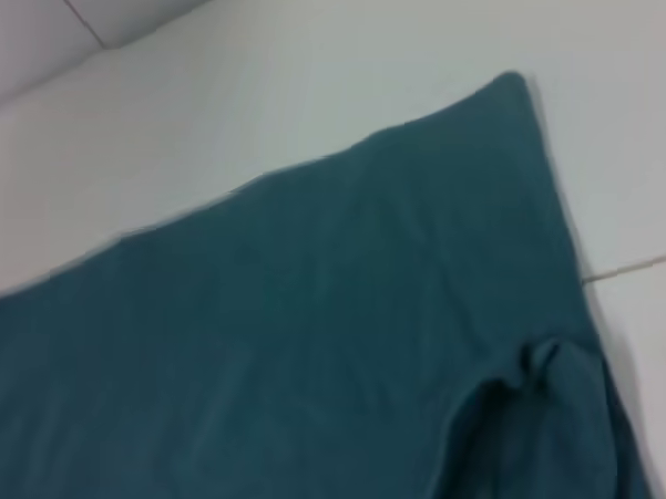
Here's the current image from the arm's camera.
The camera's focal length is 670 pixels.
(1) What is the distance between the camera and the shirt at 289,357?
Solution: Maybe 406 mm.
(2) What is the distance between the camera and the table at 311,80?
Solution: Maybe 599 mm.
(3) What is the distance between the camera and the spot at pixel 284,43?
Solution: Maybe 668 mm.
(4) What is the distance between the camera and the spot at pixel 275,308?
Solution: Maybe 440 mm.
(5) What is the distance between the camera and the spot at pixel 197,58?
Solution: Maybe 747 mm.
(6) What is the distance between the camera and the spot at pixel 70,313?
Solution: Maybe 559 mm.
